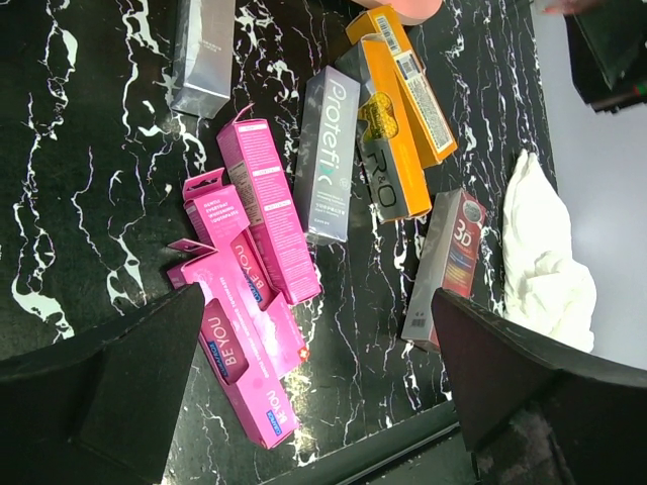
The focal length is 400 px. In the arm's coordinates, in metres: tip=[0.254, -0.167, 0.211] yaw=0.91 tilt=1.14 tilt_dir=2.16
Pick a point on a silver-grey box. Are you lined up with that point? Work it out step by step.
Silver-grey box: at (327, 146)
Going straight down, the gripper lands at: (174, 304)
Offset right in the picture ≈ 0.116 m
Offset up in the picture ≈ 0.150 m
Picture right, in the arm's axes = (cos(yaw), sin(yaw)) = (cos(0.91), sin(0.91)) = (0.614, 0.790)
Picture up, in the arm's axes = (-sin(yaw), cos(yaw)) = (-0.790, 0.614)
Move = offset right × picture right + offset up × picture up = 0.116 × (0.614, 0.790) + 0.150 × (-0.790, 0.614) = (-0.047, 0.184) m
Target = tip + move = (0.254, -0.167) + (-0.047, 0.184) = (0.207, 0.017) m
Distance to move = √((-0.047)² + 0.184²) = 0.190 m
Lined up (within 0.02 m)? 0.190 ≥ 0.02, so no
